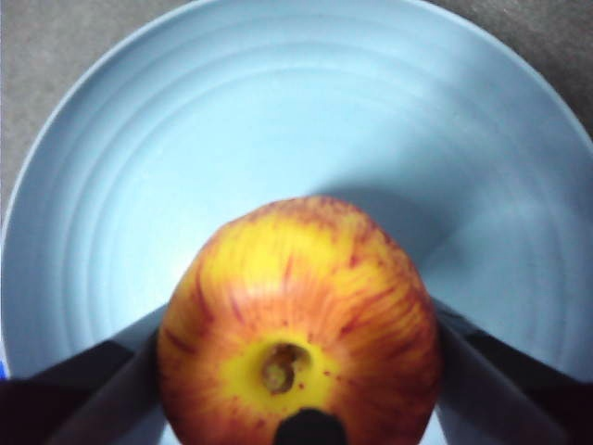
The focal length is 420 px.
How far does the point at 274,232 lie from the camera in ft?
0.28

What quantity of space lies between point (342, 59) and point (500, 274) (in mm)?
89

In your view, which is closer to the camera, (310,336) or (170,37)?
(310,336)

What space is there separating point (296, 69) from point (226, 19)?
27mm

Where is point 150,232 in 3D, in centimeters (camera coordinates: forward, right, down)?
(15.9, -5.8, 0.4)

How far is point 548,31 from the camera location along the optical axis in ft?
0.46

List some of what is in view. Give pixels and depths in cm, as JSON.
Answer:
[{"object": "plate", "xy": [277, 112], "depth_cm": 14.9}, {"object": "apple", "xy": [296, 324], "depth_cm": 8.1}]

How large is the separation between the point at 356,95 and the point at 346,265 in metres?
0.08

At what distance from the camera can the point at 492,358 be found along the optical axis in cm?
9.1

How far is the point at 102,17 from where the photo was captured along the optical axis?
15.9 cm

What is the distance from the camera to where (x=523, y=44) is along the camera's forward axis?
0.464 feet

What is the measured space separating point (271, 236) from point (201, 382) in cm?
3.2

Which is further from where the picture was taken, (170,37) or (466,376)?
(170,37)

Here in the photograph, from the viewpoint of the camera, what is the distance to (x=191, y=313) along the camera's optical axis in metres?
0.09

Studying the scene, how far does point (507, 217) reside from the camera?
0.14 meters

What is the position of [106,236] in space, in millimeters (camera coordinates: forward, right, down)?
(158, -75, 6)

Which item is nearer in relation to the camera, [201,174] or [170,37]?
[170,37]

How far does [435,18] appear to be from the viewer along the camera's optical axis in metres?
0.12
